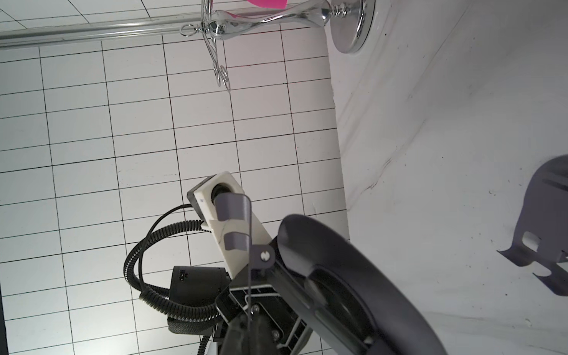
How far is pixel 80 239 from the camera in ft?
2.09

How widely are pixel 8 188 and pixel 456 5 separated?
101.3 centimetres

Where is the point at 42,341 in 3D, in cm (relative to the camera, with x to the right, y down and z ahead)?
(-65.6, 41.6, 60.6)

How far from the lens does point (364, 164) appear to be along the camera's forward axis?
584 millimetres

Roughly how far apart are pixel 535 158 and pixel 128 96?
809 millimetres

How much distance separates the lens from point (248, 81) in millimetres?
744

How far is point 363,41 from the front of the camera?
528 millimetres

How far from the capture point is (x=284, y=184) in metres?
0.75

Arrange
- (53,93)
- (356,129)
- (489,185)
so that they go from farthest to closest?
(53,93), (356,129), (489,185)

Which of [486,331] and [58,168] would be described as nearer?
[486,331]

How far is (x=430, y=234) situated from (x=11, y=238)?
3.210 ft

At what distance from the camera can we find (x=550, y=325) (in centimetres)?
28.0

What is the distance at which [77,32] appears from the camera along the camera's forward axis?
0.65 m

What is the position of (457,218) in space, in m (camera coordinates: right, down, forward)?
(0.221, 0.051, 0.369)

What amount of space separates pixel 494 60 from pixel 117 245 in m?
0.82

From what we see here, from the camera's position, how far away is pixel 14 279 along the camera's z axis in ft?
1.97

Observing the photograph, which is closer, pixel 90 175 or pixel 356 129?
pixel 356 129

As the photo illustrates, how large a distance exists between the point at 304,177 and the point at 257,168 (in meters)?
0.14

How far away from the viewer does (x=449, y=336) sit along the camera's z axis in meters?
0.41

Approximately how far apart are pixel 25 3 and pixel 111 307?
2.425 ft

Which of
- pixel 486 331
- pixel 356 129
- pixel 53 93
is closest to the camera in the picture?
pixel 486 331

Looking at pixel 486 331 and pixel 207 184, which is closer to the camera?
pixel 207 184

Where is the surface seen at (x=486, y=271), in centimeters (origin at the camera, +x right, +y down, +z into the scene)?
(23.4, 10.3, 33.7)
